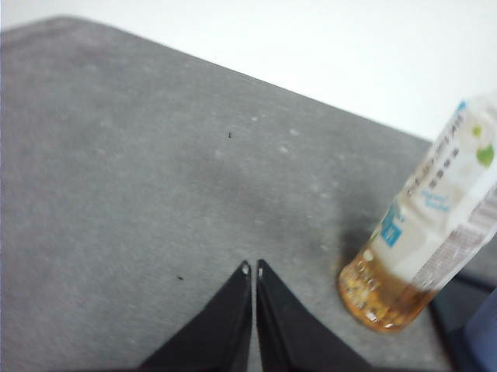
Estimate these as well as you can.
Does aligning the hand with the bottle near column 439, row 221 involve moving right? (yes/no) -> Yes
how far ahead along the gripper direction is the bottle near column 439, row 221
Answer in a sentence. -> Counting only the direction the gripper points, the bottle near column 439, row 221 is ahead of the jaw tips by 9.8 centimetres.
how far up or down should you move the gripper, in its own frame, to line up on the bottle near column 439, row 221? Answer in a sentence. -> In the gripper's own frame, the vertical correction needed to align with the bottle near column 439, row 221 is 2.9 centimetres down.
